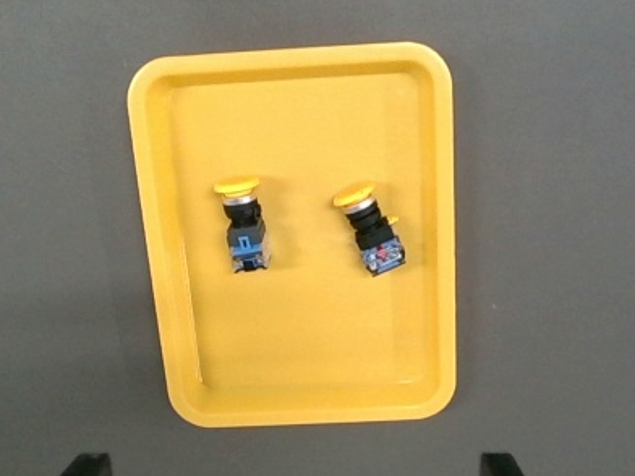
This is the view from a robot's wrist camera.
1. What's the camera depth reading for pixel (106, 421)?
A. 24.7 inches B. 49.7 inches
A
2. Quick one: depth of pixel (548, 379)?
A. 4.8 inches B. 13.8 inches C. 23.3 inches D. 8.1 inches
C
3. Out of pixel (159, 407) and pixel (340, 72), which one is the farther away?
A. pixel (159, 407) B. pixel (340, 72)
A
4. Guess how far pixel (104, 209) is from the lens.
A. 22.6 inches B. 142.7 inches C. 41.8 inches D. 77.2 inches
A
